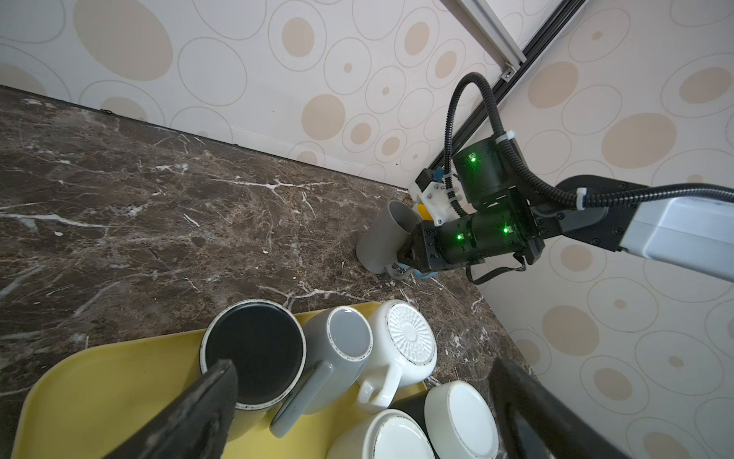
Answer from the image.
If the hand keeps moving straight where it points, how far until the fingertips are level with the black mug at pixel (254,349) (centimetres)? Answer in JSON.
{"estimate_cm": 8.0}
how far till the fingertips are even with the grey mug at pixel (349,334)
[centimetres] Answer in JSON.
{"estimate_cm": 11.9}
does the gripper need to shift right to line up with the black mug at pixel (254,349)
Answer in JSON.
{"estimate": false}
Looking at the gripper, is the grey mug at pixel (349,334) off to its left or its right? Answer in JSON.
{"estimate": "left"}
